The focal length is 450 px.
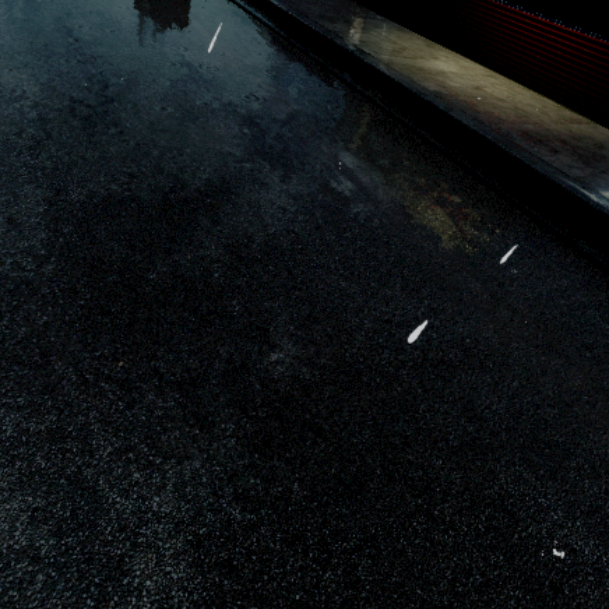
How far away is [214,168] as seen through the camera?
3753 millimetres

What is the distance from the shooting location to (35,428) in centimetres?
186

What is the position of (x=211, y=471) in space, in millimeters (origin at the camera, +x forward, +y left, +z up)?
(1930, 402, -703)

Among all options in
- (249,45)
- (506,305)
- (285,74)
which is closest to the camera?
(506,305)

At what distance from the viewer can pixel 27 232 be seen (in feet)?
8.70

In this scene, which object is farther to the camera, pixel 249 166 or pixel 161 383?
pixel 249 166

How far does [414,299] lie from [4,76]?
443cm

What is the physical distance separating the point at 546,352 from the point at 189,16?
7592 mm

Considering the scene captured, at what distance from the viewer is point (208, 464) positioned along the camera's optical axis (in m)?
1.95

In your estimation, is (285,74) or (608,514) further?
(285,74)

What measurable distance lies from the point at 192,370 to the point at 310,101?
4406 millimetres

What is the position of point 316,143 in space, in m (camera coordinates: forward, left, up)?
(4.62, -0.12, 1.71)

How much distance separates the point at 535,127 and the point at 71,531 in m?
6.51

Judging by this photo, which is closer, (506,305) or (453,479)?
(453,479)

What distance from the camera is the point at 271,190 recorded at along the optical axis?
146 inches

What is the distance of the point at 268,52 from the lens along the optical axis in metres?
6.68

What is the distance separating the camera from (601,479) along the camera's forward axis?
243cm

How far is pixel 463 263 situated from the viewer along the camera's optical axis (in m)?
3.60

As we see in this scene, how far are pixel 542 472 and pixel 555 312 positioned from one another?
1.46 metres

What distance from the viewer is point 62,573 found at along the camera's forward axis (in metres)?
1.55

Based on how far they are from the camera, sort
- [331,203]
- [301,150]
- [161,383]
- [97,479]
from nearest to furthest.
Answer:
[97,479]
[161,383]
[331,203]
[301,150]

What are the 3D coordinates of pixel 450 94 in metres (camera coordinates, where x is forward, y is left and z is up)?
(6.17, -2.00, 2.93)

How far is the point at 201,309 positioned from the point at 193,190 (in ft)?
4.26
